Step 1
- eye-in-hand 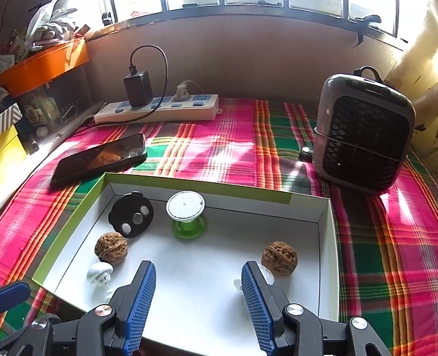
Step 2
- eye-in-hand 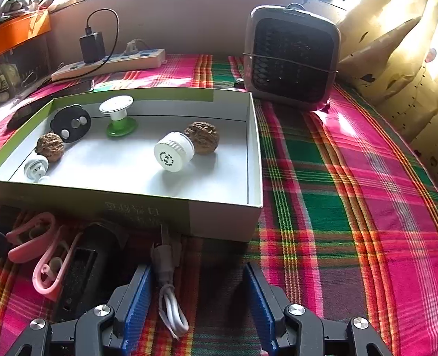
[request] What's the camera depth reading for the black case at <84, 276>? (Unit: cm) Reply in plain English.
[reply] Depth: 9.2 centimetres.
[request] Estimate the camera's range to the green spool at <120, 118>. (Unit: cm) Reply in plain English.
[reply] It's 20.3 centimetres away.
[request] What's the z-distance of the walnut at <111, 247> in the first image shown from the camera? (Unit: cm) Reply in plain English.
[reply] It's 17.1 centimetres away.
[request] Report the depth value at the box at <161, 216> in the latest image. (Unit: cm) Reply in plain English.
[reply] 12.4 centimetres, roughly.
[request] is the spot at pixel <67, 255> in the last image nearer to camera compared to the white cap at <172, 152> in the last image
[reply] yes
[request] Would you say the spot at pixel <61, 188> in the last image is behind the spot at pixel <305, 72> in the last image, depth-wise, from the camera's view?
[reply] no
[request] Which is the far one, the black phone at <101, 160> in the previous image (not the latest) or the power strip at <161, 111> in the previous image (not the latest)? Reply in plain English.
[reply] The power strip, I'd say.
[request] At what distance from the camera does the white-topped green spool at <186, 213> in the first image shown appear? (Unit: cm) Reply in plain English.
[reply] 19.0 centimetres.
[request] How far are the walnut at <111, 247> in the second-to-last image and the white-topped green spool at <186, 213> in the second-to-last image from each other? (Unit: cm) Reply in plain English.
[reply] I get 7.2 centimetres.
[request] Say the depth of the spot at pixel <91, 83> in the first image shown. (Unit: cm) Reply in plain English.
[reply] The depth is 54.3 centimetres.
